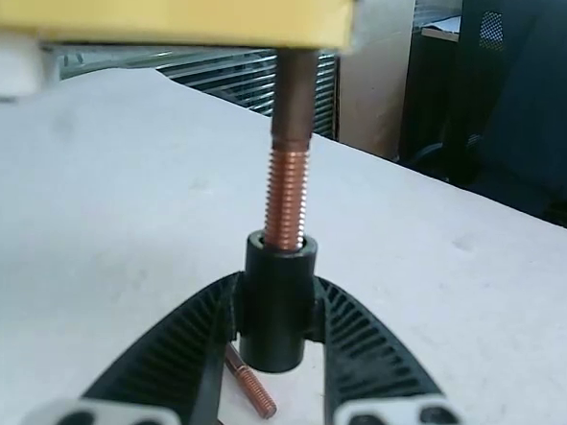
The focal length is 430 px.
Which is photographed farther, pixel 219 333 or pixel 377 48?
pixel 377 48

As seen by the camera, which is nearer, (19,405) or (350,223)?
(19,405)

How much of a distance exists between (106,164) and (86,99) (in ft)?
0.733

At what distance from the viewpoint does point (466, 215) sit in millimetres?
423

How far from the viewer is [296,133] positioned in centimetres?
10.9

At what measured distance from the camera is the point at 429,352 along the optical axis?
27.0cm

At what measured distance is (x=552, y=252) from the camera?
1.249ft

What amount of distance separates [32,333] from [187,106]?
1.388 feet

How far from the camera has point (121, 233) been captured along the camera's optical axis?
357 millimetres

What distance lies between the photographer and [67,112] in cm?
58.9

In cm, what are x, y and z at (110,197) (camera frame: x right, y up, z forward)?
(-16.1, 1.4, 40.6)

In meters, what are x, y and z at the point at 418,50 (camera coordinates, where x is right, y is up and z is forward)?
(0.524, 0.628, 1.678)

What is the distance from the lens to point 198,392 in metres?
0.084

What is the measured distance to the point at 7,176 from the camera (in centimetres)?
43.5

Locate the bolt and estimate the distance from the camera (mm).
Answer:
(287, 201), 115 mm

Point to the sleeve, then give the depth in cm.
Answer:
(276, 310), 12.0 cm

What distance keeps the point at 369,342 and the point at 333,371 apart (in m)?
0.013

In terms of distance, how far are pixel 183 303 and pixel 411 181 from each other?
1.326 feet

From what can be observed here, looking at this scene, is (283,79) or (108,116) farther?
(108,116)
